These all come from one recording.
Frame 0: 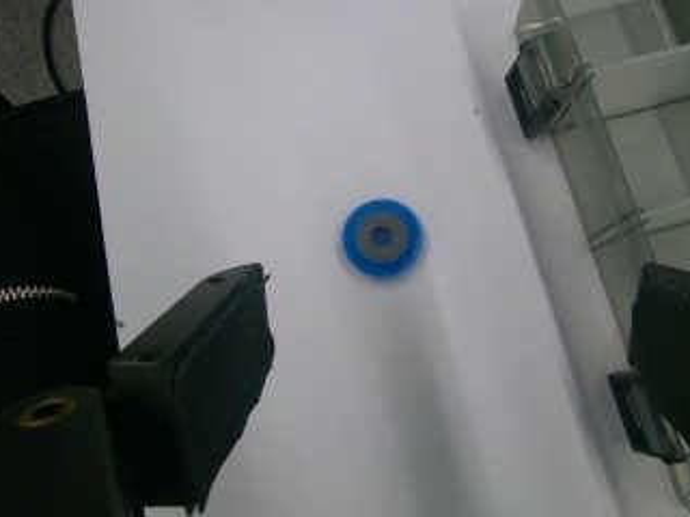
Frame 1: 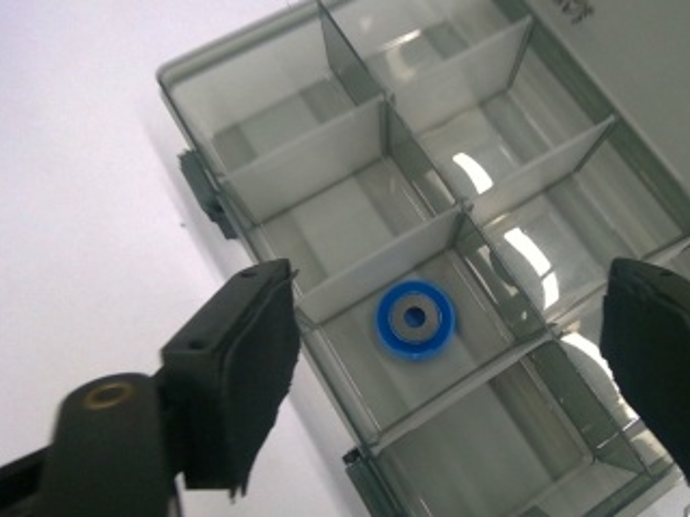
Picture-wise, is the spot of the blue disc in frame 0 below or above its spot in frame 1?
above
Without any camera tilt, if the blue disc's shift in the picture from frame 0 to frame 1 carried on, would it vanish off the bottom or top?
bottom
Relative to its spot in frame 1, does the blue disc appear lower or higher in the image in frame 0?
higher
